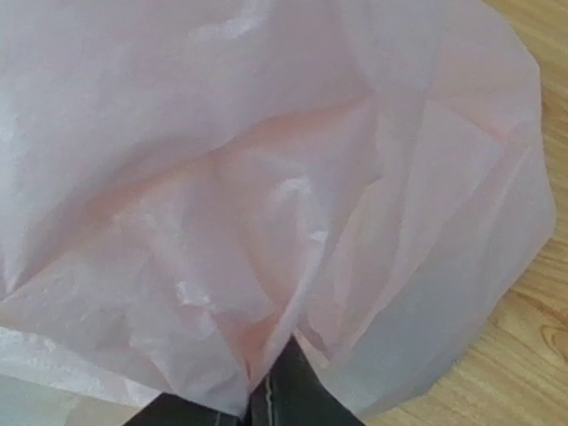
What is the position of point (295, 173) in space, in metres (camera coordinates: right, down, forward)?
(0.001, -0.005, 0.104)

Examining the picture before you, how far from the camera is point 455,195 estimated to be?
0.745 feet

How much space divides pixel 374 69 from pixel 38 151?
0.143ft

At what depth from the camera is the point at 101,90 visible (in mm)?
92

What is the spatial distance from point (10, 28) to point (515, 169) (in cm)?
18.4

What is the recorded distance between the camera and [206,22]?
9.4 centimetres

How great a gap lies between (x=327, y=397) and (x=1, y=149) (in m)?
0.05

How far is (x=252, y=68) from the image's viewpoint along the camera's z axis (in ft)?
0.32

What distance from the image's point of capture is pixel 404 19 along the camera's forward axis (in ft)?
0.35

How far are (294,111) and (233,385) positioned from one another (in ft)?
0.12

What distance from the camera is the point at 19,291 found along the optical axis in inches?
3.80

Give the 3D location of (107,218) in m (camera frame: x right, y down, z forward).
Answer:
(-0.021, 0.001, 0.098)

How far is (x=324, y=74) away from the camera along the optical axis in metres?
0.10

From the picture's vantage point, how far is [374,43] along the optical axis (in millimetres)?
106

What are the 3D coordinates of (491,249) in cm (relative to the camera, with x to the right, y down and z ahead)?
(6.1, 1.1, 24.4)

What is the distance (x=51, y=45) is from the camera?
3.57 inches
